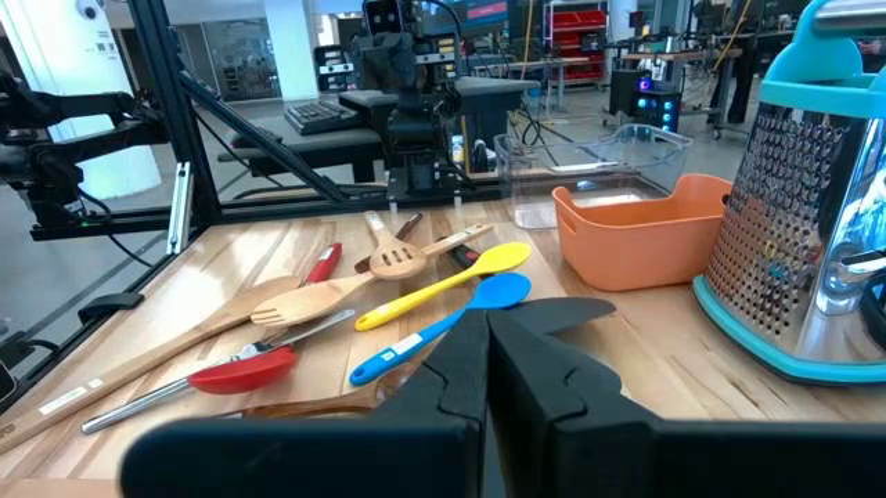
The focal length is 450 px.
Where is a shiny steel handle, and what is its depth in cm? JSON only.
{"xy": [146, 406], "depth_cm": 35.3}
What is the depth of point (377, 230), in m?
0.613
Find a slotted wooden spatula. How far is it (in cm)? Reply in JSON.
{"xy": [398, 260], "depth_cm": 49.1}
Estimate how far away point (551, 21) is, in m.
4.967
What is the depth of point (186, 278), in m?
0.565
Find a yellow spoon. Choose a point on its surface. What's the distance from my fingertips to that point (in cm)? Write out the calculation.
Where the fingertips would meet: pixel (487, 327), depth ≈ 10.9 cm
Yellow spoon: pixel (505, 256), depth ≈ 48.4 cm
Forward = object depth − fingertip depth = 48.4 − 10.9 = 37.5 cm
Right of the fingertips ≈ 5.6 cm
Down from the fingertips ≈ -1.3 cm
Total distance = √(forward² + right² + down²) = √(37.5² + 5.6² + (-1.3)²) = 37.9 cm
